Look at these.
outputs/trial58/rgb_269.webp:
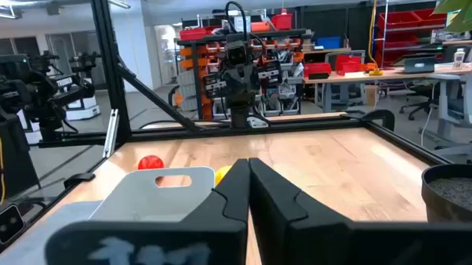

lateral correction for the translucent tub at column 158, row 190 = left
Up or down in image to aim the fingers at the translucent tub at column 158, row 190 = down
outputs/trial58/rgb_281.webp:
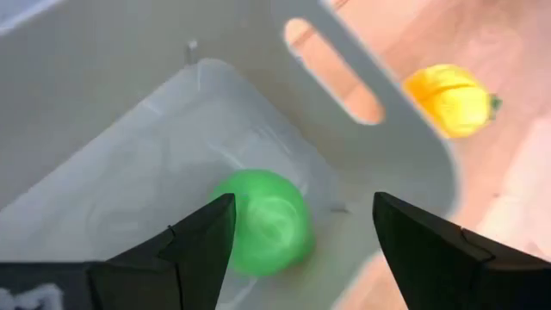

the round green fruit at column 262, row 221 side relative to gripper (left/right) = left
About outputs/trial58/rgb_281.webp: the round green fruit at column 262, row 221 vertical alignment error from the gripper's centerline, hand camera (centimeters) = down 1.5
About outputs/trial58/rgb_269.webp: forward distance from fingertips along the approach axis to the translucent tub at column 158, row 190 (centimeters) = 23.9
